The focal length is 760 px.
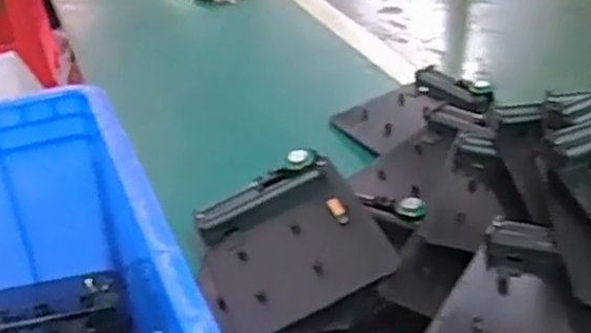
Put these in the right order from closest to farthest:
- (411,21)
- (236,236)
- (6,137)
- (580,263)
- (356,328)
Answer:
(580,263) < (356,328) < (236,236) < (6,137) < (411,21)

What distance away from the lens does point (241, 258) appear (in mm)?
525

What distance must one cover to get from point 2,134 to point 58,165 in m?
0.061

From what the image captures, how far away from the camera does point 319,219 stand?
0.526 metres

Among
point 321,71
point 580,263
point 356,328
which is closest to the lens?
point 580,263

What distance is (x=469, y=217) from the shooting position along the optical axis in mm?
498

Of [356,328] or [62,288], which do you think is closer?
[356,328]

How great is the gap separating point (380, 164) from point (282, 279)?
0.179 meters

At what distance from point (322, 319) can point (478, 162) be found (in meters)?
0.174

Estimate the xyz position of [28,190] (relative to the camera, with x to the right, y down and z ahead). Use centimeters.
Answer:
(-25.6, 2.3, 73.4)

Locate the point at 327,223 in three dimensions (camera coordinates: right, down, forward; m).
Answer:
(0.022, 0.039, 0.521)

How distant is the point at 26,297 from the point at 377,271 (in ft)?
1.422

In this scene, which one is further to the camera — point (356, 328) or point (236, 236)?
point (236, 236)

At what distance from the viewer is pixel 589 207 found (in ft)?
1.353

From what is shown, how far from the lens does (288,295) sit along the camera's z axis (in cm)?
49.0

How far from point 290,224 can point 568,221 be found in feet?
0.636

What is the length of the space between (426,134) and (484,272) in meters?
0.247

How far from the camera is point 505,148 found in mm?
537

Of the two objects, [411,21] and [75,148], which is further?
[411,21]

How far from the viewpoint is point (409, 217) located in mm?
532

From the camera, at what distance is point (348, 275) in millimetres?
483

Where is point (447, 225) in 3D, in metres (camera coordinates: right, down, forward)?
(0.100, 0.039, 0.495)

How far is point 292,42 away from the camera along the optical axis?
4.986 ft
